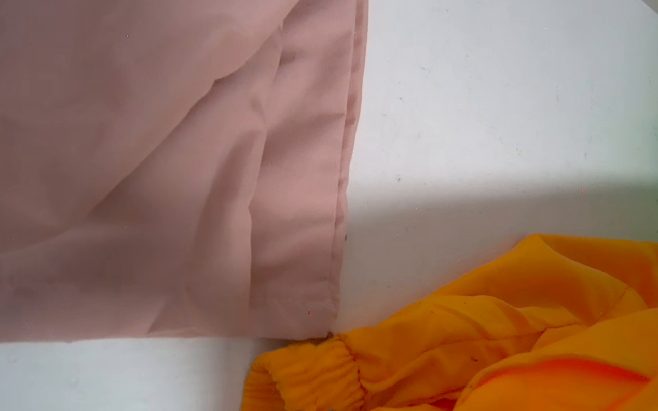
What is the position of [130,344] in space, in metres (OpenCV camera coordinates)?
(-0.079, 0.051, 0.129)

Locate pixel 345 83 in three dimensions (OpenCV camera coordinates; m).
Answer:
(0.007, -0.056, 0.175)

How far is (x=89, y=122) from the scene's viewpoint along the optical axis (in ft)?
0.32

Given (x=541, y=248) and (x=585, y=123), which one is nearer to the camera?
(x=541, y=248)

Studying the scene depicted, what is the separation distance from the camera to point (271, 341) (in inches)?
6.18

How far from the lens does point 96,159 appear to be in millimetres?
96

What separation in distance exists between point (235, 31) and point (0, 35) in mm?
63

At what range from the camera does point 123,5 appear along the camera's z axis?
10.6cm

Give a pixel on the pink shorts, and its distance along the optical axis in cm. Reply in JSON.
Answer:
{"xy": [91, 145], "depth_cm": 9.6}

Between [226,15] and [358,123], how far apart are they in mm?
93

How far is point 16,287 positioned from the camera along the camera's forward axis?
0.10 m

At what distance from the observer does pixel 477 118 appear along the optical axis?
0.794 ft

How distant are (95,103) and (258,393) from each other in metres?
0.12

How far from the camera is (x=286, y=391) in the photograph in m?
0.13

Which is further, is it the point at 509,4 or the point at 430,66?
the point at 509,4

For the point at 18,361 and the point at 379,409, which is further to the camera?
the point at 379,409

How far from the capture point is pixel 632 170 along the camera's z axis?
1.148 ft

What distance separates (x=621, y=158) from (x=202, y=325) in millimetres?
396
